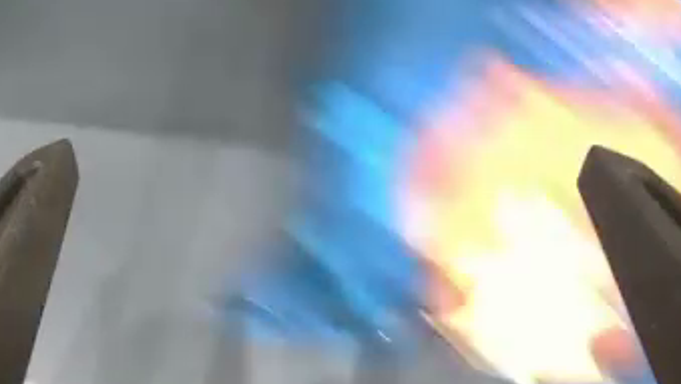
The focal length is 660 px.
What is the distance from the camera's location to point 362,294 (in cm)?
23.5

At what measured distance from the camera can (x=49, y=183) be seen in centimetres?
10.6

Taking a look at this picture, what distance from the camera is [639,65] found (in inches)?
8.36

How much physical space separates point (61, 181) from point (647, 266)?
0.097 metres

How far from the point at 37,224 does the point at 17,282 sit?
0.012 metres

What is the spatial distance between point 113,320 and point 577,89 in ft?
0.642

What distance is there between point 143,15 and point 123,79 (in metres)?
0.056

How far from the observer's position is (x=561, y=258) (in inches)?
9.05

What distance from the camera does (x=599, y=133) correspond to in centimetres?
21.2

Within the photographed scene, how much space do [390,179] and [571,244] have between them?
65mm

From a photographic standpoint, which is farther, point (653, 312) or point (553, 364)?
point (553, 364)

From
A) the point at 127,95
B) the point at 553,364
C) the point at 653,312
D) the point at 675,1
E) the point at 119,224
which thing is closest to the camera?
the point at 653,312

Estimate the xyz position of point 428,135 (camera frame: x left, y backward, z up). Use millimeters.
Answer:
(-28, -217, 18)

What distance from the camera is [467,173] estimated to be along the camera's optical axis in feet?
0.714

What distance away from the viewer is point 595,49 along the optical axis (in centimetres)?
21.1

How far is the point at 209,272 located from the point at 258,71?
131mm

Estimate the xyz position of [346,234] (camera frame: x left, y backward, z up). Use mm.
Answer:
(-1, -232, -15)

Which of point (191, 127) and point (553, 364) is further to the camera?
point (191, 127)

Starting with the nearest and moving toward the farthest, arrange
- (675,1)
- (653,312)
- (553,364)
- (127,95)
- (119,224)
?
(653,312)
(675,1)
(553,364)
(119,224)
(127,95)

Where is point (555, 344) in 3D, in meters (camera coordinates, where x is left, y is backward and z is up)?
(-0.078, -0.249, -0.056)

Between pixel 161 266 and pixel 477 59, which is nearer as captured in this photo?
pixel 477 59

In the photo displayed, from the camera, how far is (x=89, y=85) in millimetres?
344

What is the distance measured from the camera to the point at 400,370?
26.7 cm
